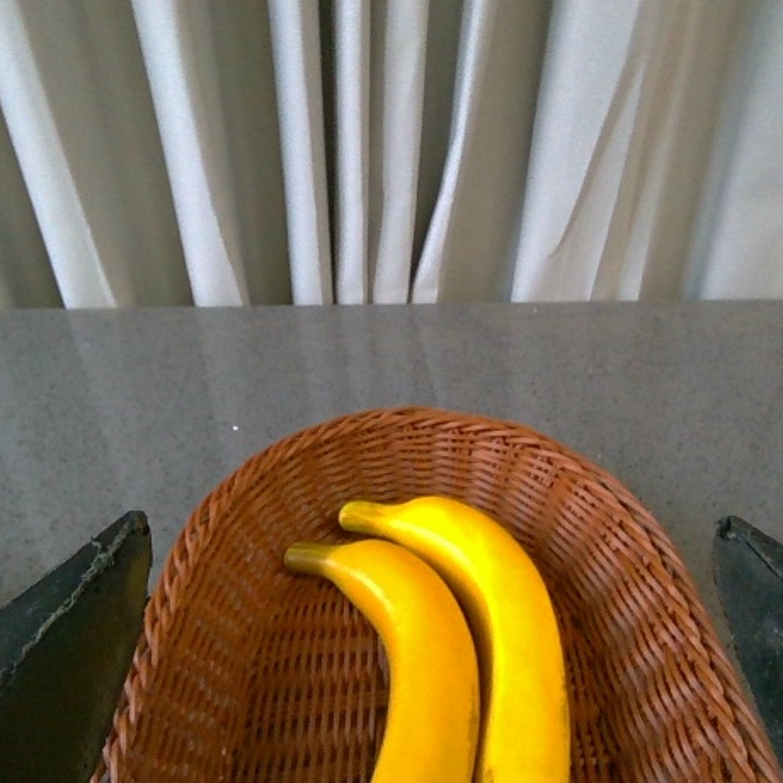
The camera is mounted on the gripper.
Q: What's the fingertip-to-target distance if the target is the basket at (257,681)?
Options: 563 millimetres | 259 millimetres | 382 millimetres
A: 259 millimetres
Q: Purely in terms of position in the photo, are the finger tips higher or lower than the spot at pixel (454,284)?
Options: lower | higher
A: lower
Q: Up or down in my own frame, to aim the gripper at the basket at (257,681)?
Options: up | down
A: down
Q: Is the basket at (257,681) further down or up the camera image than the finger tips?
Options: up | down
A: down
